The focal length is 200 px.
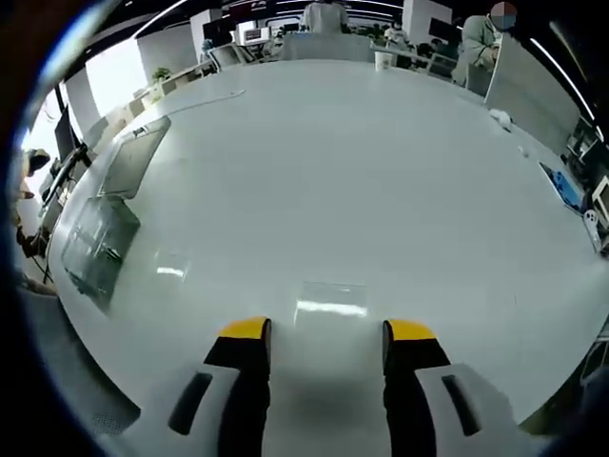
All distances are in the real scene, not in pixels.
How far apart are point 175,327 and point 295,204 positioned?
0.486ft

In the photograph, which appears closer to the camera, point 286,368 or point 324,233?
point 286,368

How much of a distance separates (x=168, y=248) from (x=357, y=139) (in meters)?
0.25

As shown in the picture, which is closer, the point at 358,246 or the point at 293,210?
the point at 358,246

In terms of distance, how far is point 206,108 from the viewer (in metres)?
0.37

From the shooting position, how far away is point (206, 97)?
430 mm

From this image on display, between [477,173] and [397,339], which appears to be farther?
[477,173]

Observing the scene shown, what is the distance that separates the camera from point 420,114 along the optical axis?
307mm

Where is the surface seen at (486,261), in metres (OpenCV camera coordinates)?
(0.158, 0.028, 0.138)

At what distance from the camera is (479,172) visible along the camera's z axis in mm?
212

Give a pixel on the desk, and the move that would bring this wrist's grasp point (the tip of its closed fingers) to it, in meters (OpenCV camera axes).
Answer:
(381,171), offset (0.055, -0.119, 0.073)

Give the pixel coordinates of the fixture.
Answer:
[94, 244]

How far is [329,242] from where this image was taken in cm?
15.4

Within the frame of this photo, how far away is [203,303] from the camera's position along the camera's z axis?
126mm

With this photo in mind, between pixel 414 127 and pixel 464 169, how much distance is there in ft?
0.37

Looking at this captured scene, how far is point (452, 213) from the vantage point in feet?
0.56

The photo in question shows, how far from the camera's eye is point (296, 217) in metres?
0.17

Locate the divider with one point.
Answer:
(331, 295)

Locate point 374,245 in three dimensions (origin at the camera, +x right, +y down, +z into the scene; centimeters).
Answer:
(4.3, 1.1, 15.2)

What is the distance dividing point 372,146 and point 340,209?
0.12 m
